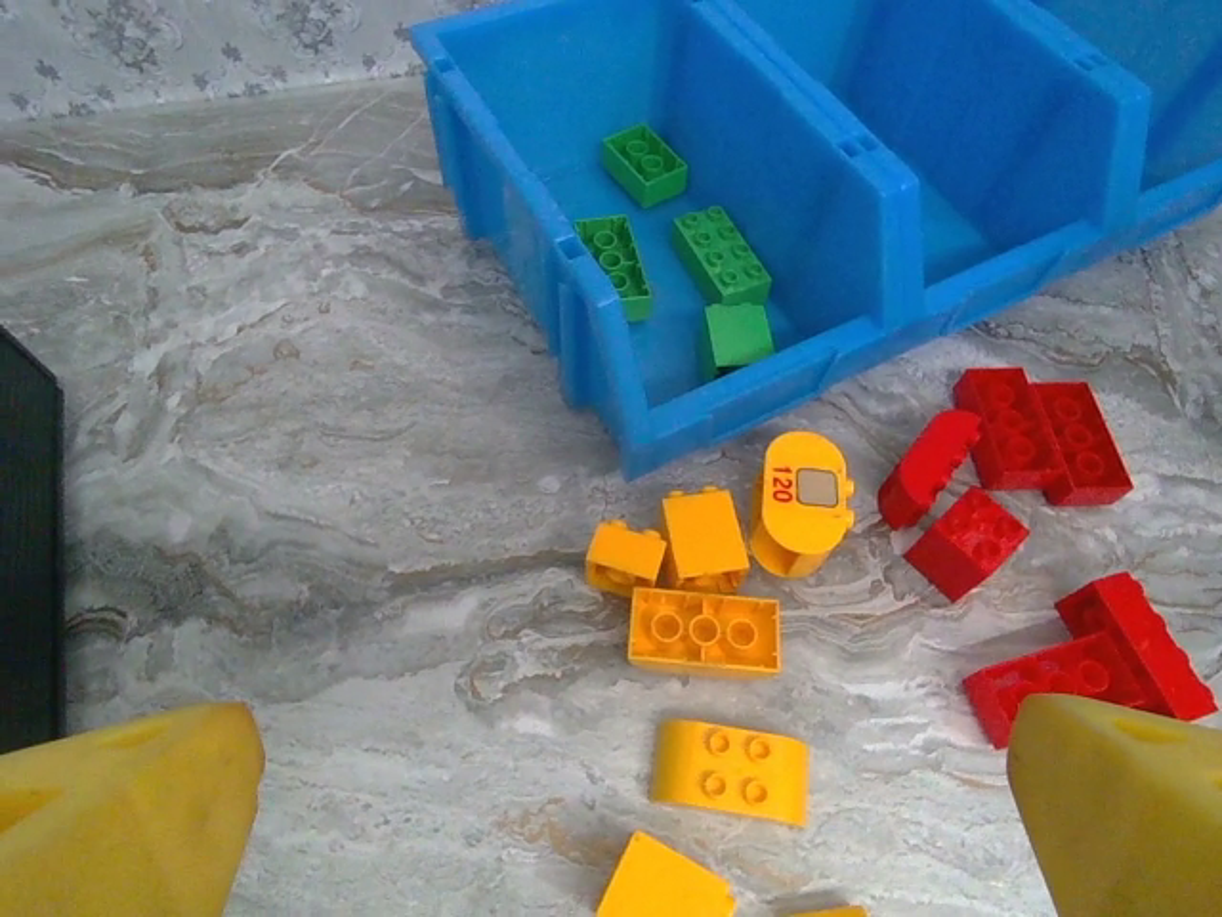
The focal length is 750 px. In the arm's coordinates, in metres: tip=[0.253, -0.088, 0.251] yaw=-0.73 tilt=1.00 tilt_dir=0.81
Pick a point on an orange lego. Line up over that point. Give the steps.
Orange lego: pixel (722, 768)
Going straight down, the gripper lands at: (600, 866)
Gap right in the image ≈ 0.048 m
Gap up in the image ≈ 0.033 m
Image right, in the arm's axes = (cos(yaw), sin(yaw)) = (cos(-0.73), sin(-0.73)) = (0.745, -0.667)
Image up, in the arm's axes = (-sin(yaw), cos(yaw)) = (0.667, 0.745)
Move = gap right × image right + gap up × image up = 0.048 × (0.745, -0.667) + 0.033 × (0.667, 0.745) = (0.058, -0.007) m
Target = tip + move = (0.253, -0.088) + (0.058, -0.007) = (0.311, -0.095) m
Length of the move = √(0.058² + (-0.007)²) = 0.058 m
Lined up before the move (within 0.02 m)? 0.058 ≥ 0.02, so no
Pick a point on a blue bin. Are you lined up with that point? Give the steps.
Blue bin: pixel (884, 191)
Going straight down, the gripper lands at: (600, 866)
Gap right in the image ≈ 0.118 m
Gap up in the image ≈ 0.252 m
Image right, in the arm's axes = (cos(yaw), sin(yaw)) = (cos(-0.73), sin(-0.73)) = (0.745, -0.667)
Image up, in the arm's axes = (-sin(yaw), cos(yaw)) = (0.667, 0.745)
Move = gap right × image right + gap up × image up = 0.118 × (0.745, -0.667) + 0.252 × (0.667, 0.745) = (0.256, 0.109) m
Target = tip + move = (0.253, -0.088) + (0.256, 0.109) = (0.509, 0.021) m
Length of the move = √(0.256² + 0.109²) = 0.278 m
Lined up (within 0.02 m)? 0.278 ≥ 0.02, so no
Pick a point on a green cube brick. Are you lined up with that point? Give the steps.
Green cube brick: pixel (608, 239)
Going straight down, the gripper lands at: (600, 866)
Gap right in the image ≈ -0.001 m
Gap up in the image ≈ 0.312 m
Image right, in the arm's axes = (cos(yaw), sin(yaw)) = (cos(-0.73), sin(-0.73)) = (0.745, -0.667)
Image up, in the arm's axes = (-sin(yaw), cos(yaw)) = (0.667, 0.745)
Move = gap right × image right + gap up × image up = -0.001 × (0.745, -0.667) + 0.312 × (0.667, 0.745) = (0.207, 0.233) m
Target = tip + move = (0.253, -0.088) + (0.207, 0.233) = (0.460, 0.145) m
Length of the move = √(0.207² + 0.233²) = 0.312 m
Lined up (within 0.02 m)? 0.312 ≥ 0.02, so no
